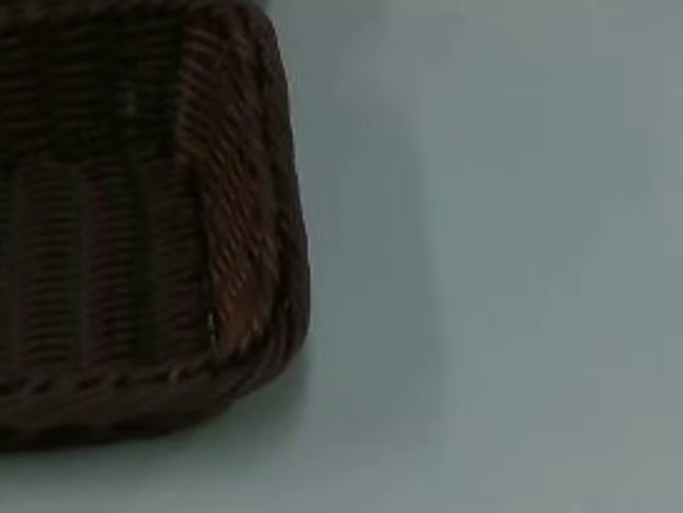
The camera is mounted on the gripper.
measured depth of the spot at [634, 63] (meters):
0.636
farther one between the spot at [78, 123] and the spot at [246, 306]:
spot at [78, 123]
distance camera to the spot at [336, 444] (meters):
0.498
sensor-to-spot at [494, 286] distance (meters):
0.548
